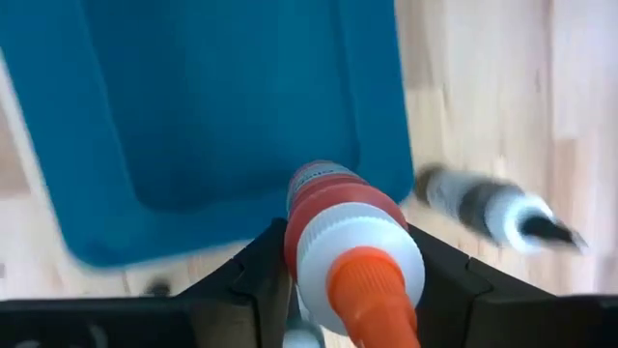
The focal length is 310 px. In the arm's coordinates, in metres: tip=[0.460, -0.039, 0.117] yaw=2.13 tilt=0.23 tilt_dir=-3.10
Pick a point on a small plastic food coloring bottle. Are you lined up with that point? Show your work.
Small plastic food coloring bottle: pixel (352, 246)
Spot straight below the gripper: (340, 228)
Gap right in the picture ≈ -0.007 m (measured parallel to the ground, though from here the point appears right of the landing spot)
Gap up in the picture ≈ 0.010 m (measured parallel to the ground, though from here the point appears below the landing spot)
Picture right, in the arm's axes = (cos(yaw), sin(yaw)) = (cos(2.13), sin(2.13)) = (-0.531, 0.848)
Picture up, in the arm's axes = (-sin(yaw), cos(yaw)) = (-0.848, -0.531)
Move = gap right × picture right + gap up × picture up = -0.007 × (-0.531, 0.848) + 0.010 × (-0.848, -0.531) = (-0.005, -0.011) m
New position = tip + move = (0.460, -0.039) + (-0.005, -0.011) = (0.455, -0.050) m
Distance to move = √((-0.005)² + (-0.011)²) = 0.012 m
Lined up (within 0.02 m)? 0.012 < 0.02, so yes
